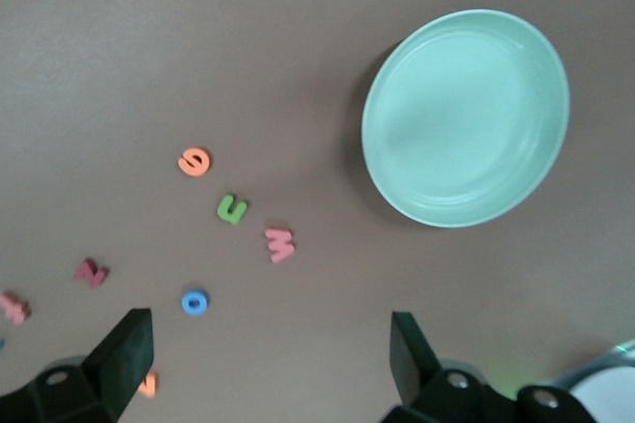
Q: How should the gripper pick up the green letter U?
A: It should close its fingers gently on opposite sides of the letter, keeping them low to the surface because the piece is small.
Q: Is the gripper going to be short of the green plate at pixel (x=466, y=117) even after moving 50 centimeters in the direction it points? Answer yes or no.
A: no
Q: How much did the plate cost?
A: The price of the plate cannot be determined from the photo.
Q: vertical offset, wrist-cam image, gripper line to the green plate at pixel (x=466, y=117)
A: up 8.6 centimeters
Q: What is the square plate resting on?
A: The plate is round rather than square, and it is resting on a plain grey-brown surface.
